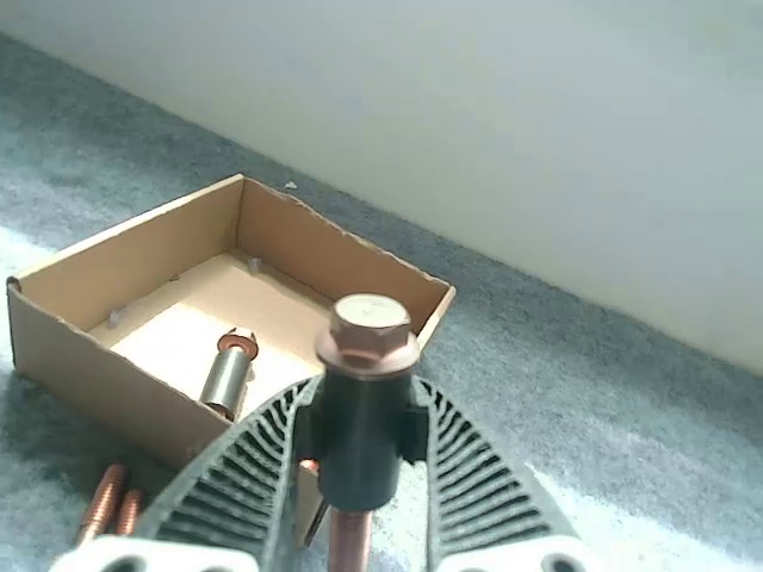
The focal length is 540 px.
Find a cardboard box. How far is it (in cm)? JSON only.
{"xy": [171, 268], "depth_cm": 30.7}
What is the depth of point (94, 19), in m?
0.463
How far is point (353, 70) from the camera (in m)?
0.424
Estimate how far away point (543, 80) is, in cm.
38.8
